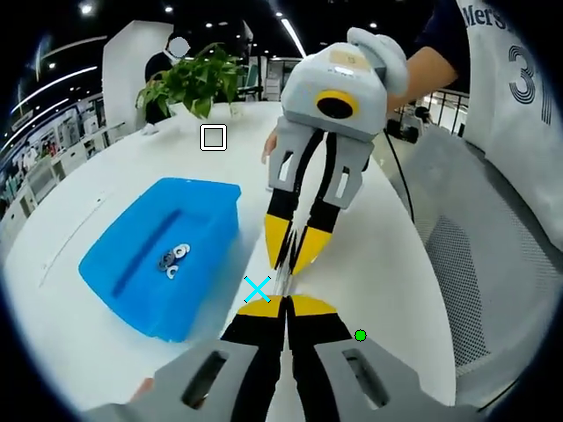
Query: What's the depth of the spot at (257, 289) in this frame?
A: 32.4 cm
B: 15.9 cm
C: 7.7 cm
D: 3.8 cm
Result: B
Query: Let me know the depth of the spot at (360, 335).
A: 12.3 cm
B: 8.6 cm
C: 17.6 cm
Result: A
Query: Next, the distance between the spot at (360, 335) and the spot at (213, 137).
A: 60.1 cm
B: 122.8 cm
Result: A
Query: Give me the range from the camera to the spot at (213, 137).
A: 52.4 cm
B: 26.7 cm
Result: A
